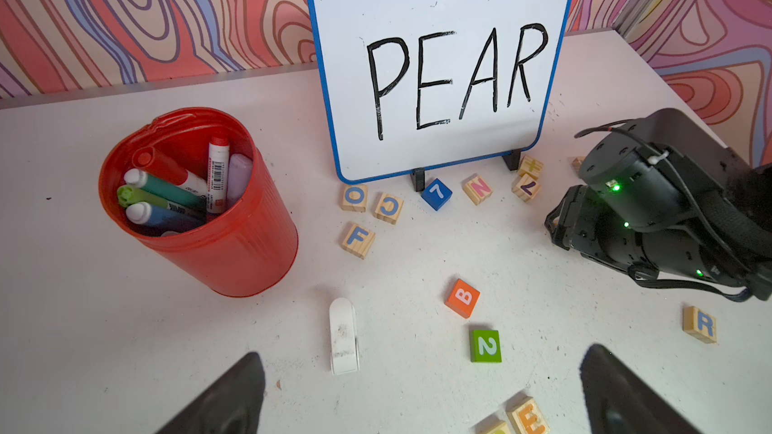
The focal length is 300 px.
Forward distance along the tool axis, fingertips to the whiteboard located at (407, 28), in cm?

~29.7 centimetres.

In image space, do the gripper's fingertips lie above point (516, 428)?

Yes.

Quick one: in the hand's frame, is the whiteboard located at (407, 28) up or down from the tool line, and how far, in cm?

9.3 centimetres up.

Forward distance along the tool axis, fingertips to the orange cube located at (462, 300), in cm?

~19.6 centimetres.

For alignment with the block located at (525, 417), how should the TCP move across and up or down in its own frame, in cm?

11.4 centimetres to the right; 22.9 centimetres down.

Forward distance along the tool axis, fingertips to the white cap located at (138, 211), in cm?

~12.8 centimetres.

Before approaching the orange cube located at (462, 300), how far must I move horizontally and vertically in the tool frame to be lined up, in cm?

5.9 centimetres to the right; 16.3 centimetres down.

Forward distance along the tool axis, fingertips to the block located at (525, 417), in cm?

~11.5 centimetres.

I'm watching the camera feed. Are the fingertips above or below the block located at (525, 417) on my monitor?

Above.

